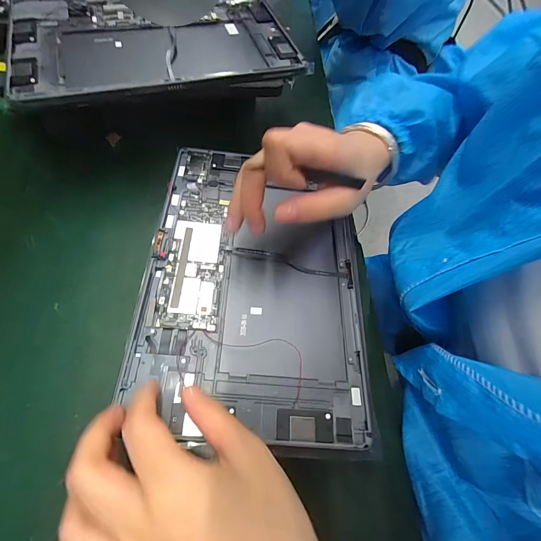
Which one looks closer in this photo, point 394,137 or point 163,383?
point 163,383

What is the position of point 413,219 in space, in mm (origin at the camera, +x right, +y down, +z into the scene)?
(128, -46, 295)

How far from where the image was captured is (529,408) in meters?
0.168

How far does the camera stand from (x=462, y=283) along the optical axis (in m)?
0.212

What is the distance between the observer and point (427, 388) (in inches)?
9.25

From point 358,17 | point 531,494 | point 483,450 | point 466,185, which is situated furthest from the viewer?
point 358,17

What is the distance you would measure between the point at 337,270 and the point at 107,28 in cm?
31.9

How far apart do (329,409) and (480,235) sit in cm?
16.4

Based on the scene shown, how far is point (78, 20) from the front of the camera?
0.299 m

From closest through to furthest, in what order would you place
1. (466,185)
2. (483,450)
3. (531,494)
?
(531,494)
(483,450)
(466,185)

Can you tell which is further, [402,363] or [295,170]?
[402,363]

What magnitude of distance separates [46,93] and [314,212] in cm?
23.4

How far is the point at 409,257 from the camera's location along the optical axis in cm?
28.4

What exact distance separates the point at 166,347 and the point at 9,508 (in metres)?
0.129

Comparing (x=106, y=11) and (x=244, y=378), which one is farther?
(x=106, y=11)

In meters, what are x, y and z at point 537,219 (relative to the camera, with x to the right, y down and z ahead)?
(0.162, -0.031, 0.201)

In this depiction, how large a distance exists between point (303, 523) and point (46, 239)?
0.294 meters

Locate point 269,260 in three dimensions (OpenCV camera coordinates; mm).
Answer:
(-2, -9, 275)

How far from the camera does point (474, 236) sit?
0.792 ft

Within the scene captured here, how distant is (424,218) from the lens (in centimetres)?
28.6

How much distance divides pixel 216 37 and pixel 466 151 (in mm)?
269

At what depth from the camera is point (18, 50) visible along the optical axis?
0.874 feet

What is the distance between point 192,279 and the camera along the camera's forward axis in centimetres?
25.2
